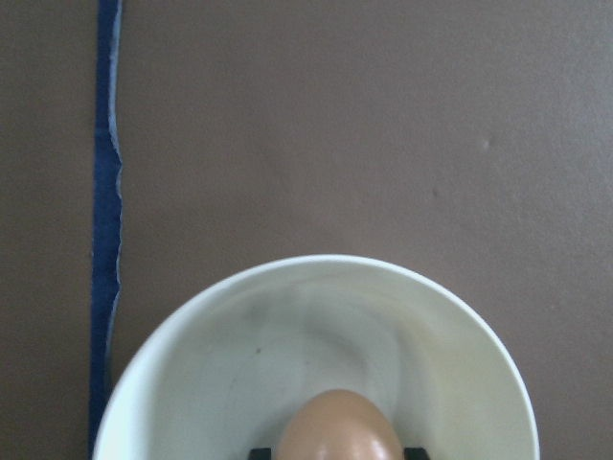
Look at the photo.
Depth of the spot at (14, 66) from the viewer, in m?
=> Roughly 0.157 m from the viewpoint.
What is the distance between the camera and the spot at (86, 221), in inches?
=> About 6.3 in from the camera.
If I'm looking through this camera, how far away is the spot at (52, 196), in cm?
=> 15.8 cm, roughly.
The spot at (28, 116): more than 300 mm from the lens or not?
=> No
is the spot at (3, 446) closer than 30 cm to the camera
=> Yes
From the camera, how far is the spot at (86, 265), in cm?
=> Somewhere near 15.9 cm.
